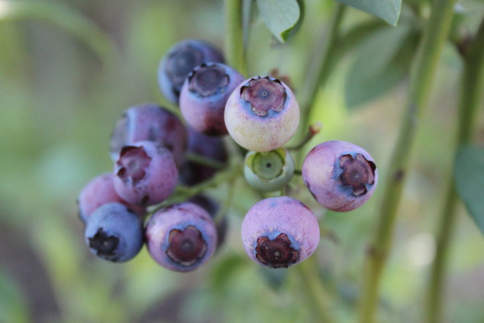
The pink unripe blueberry seen at (280, 232) width?
A. 24mm B. 46mm C. 13mm
C
Distance from camera: which is greater, the blurred leaf seen at (380, 65) or the pink unripe blueberry seen at (280, 232)?
A. the pink unripe blueberry B. the blurred leaf
B
How long is the dark blue berry seen at (150, 130) in reality? Roughly is fine.
15mm.
I need the actual distance from the dark blue berry seen at (150, 130) to the pink unripe blueberry seen at (280, 232), not the on-screen one.
A. 88mm B. 190mm C. 19mm D. 40mm
D
